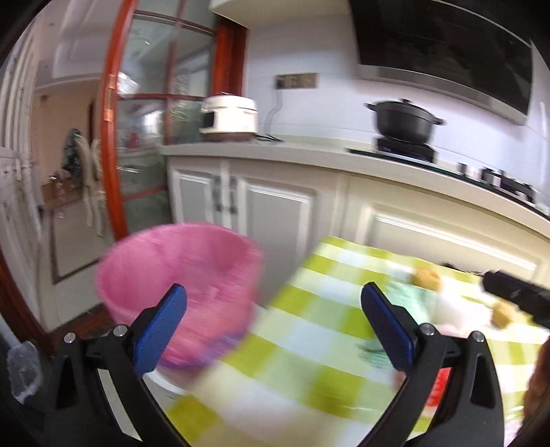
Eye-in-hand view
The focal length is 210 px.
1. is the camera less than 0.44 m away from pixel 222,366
Yes
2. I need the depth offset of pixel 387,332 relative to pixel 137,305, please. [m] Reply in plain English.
-0.217 m.
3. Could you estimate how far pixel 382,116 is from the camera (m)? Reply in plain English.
The depth is 0.553 m.
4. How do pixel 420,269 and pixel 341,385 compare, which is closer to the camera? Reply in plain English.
That would be pixel 341,385.
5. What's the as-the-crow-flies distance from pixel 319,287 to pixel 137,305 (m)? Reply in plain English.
About 0.318 m apart.
